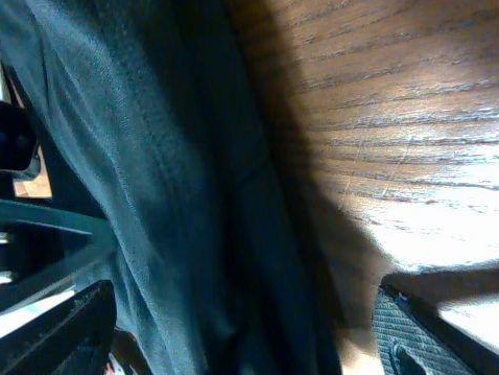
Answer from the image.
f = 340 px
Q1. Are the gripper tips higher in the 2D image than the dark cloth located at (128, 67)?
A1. no

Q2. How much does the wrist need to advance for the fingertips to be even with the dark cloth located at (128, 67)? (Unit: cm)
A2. 2.6 centimetres

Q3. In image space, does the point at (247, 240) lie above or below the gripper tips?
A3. above

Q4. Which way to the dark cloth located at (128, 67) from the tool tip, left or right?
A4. left

